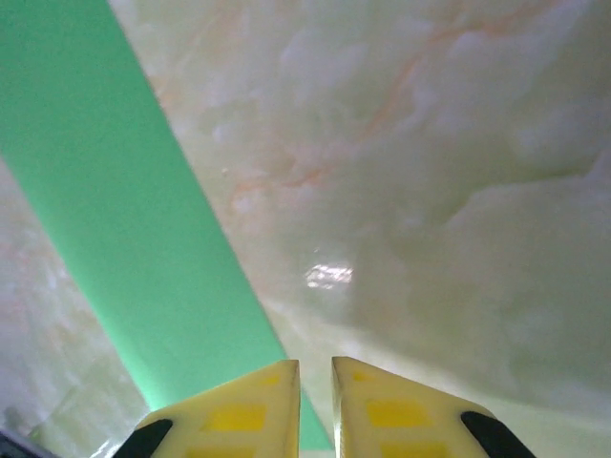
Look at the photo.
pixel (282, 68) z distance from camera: 0.084 m
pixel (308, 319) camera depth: 0.110 m
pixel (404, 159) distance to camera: 0.079 m
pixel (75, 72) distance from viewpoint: 0.118 m
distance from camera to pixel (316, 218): 0.095 m
